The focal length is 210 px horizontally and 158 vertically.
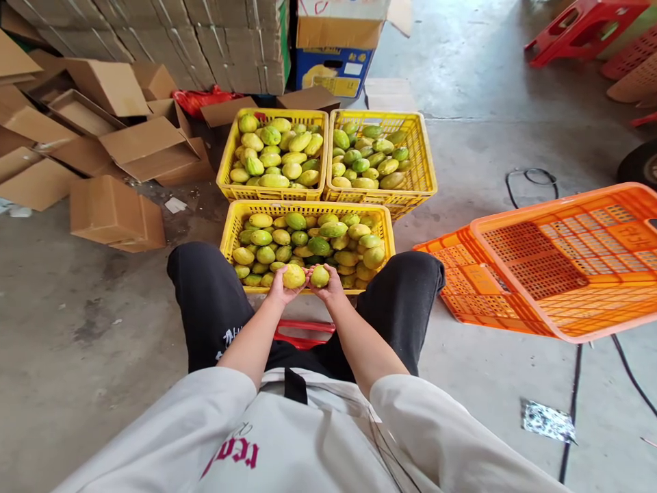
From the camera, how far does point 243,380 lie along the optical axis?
10.39 inches

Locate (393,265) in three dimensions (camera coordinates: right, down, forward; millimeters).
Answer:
(131, 54, 476)

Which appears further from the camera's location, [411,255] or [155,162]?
[155,162]

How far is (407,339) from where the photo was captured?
0.385m

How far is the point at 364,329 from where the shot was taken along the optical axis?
37.2 cm

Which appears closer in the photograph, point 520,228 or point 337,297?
point 337,297

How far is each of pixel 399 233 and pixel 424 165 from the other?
33.3cm

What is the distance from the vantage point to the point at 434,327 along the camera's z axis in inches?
32.79

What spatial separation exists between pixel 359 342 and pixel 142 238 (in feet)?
2.732

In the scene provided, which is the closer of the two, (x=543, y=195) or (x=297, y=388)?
(x=297, y=388)

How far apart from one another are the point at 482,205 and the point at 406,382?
3.597 ft

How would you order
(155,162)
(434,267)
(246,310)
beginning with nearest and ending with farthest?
(246,310) → (434,267) → (155,162)

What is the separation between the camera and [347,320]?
39.9 cm

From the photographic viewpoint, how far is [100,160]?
757mm

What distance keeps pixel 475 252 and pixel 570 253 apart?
0.686 meters

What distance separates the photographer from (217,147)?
95.2 centimetres

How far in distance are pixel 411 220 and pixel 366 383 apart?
32.99 inches

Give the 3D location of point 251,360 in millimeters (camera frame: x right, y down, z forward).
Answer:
(-114, 224, 299)

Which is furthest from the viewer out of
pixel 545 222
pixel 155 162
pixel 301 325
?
pixel 545 222

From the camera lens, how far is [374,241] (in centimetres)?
63.3

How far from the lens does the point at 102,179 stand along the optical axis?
1.949 ft

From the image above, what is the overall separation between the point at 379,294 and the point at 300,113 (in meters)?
0.889

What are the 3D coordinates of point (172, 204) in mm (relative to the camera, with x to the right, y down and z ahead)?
(-693, -250, 844)
